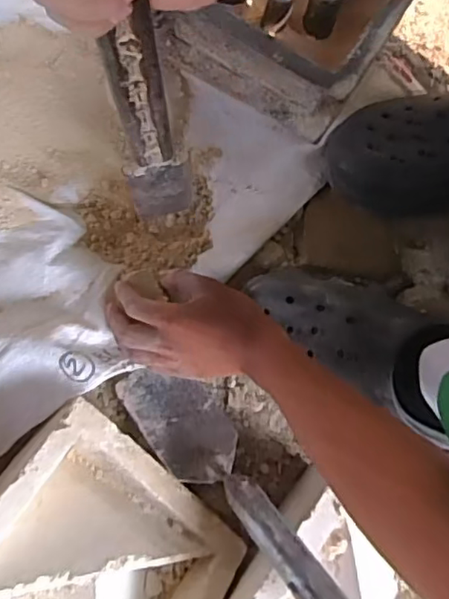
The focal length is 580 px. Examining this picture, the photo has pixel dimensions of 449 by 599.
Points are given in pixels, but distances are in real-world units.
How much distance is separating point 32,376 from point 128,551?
0.17m

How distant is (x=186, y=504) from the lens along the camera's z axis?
52.6cm

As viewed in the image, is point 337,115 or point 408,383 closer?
point 408,383

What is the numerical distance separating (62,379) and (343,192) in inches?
12.60

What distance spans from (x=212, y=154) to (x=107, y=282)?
18.0 centimetres

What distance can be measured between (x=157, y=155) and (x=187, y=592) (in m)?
0.36

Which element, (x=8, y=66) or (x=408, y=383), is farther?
(x=8, y=66)

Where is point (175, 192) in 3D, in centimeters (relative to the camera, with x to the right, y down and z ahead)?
(-4.1, -9.2, 48.2)

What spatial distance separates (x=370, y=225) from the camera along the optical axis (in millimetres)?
615

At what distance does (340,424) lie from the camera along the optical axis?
384 mm

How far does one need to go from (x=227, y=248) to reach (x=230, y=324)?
100mm

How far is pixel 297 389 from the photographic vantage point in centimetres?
41.7

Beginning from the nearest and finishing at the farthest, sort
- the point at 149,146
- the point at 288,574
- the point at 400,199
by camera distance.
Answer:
the point at 149,146 < the point at 288,574 < the point at 400,199

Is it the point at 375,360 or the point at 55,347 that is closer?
the point at 375,360

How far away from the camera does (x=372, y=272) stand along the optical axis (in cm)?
60.2

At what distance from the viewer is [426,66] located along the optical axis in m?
0.64

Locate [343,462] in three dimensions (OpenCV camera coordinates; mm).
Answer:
(67, 92, 364)

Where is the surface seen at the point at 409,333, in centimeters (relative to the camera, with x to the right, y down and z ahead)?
(13.8, 2.2, 46.4)

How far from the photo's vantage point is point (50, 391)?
53.8 cm

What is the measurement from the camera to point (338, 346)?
0.50 m

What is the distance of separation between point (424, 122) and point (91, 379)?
393 mm

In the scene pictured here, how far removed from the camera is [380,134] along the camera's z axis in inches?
22.02

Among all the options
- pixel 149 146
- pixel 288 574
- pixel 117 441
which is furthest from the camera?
pixel 117 441
